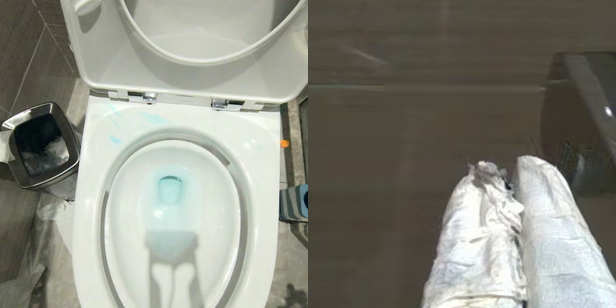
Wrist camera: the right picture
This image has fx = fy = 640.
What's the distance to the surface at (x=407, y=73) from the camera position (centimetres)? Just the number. 47.7
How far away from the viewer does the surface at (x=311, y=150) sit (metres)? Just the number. 0.499
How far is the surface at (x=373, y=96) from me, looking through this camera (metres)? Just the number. 0.483
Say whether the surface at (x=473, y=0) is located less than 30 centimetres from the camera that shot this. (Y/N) N
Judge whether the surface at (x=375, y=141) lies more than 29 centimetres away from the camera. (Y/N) Y
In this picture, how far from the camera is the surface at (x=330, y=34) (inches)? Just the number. 18.1
